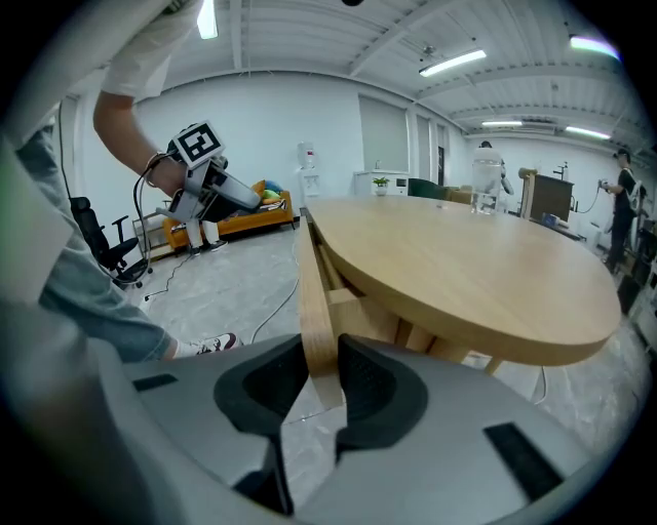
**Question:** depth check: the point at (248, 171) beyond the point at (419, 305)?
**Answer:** Yep

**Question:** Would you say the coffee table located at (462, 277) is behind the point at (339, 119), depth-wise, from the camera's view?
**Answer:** Nope

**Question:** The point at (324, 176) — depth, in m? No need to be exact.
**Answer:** 2.6 m

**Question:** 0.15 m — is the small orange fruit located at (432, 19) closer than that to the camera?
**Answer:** I'd need a view that shows the small orange fruit, and this one doesn't.

